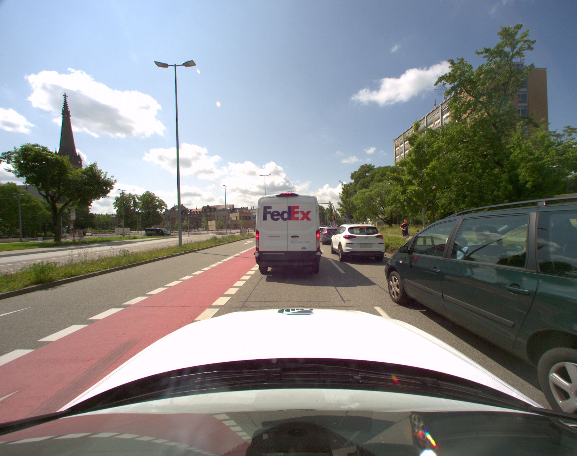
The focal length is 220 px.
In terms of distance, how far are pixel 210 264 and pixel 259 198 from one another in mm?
4192

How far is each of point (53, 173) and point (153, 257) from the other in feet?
90.4

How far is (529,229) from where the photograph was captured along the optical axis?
2096mm

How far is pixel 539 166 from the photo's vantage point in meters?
14.5

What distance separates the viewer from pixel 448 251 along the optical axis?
2819 mm

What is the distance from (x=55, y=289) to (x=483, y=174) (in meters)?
25.5

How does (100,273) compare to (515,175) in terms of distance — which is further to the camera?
(515,175)

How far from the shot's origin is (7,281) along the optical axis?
551cm

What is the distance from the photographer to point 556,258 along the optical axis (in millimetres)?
1866

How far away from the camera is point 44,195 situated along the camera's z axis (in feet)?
78.8

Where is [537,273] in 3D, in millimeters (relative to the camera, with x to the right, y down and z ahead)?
(2065, 386, 1817)

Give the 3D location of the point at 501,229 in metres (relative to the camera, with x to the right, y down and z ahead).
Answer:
(3.53, 0.05, 3.64)

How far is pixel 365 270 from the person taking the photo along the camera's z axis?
745 cm

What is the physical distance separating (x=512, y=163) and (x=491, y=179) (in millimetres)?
1527

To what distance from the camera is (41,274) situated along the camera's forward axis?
5.78 m

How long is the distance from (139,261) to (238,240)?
47.5ft

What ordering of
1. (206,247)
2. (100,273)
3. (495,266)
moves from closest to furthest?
(495,266)
(100,273)
(206,247)

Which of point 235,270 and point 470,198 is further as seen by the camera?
point 470,198

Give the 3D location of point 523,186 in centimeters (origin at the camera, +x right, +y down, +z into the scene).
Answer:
(1692, -290, 1584)

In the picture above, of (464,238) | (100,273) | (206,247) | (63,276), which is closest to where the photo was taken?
(464,238)

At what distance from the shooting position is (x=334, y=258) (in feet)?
34.2

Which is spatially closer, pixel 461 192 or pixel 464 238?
pixel 464 238

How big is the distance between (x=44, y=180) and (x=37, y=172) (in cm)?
92
